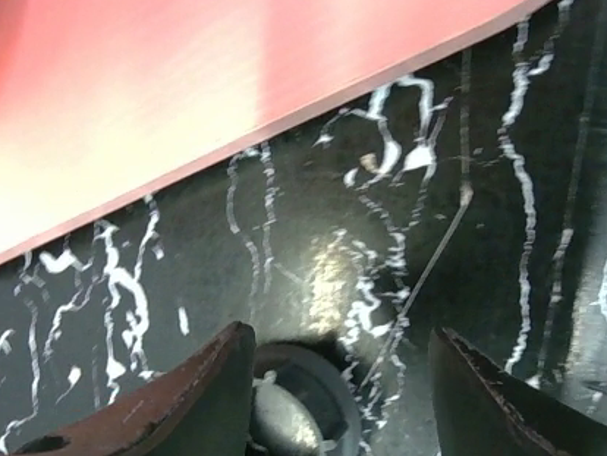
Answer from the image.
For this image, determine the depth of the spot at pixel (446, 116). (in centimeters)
about 18.6 cm
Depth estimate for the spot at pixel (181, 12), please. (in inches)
about 7.2 in
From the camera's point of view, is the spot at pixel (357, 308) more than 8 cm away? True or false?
true
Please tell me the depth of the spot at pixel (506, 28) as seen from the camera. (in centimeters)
about 17.8 cm
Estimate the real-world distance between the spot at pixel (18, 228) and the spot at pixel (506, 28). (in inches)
about 7.1 in
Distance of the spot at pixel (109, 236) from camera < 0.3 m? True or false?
true
